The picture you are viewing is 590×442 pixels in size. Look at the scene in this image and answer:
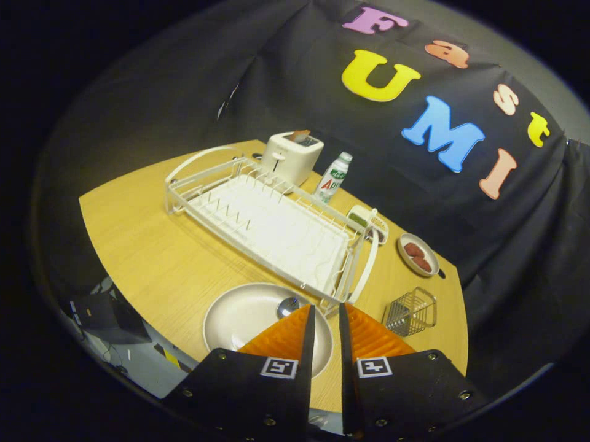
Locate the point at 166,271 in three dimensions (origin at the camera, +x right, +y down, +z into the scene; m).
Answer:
(-0.213, 0.088, 0.268)

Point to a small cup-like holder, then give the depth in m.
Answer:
(362, 218), 0.608 m

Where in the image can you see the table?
[136, 246]

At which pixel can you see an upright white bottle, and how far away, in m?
(333, 178), 0.526 m

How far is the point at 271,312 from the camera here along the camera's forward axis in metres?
0.27

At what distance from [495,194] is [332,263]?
0.95m

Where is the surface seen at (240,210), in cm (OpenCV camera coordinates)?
(-12.0, -2.7, 43.2)

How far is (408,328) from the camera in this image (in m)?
0.30

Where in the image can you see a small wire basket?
(410,312)

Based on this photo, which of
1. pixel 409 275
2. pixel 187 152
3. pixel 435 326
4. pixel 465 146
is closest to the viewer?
pixel 435 326

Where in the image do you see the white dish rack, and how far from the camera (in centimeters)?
(267, 227), 42.0 centimeters

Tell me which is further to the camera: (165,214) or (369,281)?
(369,281)

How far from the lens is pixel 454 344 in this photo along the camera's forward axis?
310 mm

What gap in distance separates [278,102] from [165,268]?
912 mm

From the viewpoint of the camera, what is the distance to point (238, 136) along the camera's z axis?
962 millimetres

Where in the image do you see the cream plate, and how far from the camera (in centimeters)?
(240, 316), 25.3 centimeters

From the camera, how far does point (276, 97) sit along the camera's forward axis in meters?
0.79

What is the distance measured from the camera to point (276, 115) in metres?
0.84

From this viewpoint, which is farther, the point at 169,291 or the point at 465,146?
the point at 465,146

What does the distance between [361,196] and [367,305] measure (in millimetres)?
663

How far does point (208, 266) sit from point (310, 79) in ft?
3.06

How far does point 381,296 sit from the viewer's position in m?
0.39

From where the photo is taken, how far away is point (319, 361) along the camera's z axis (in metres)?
0.22
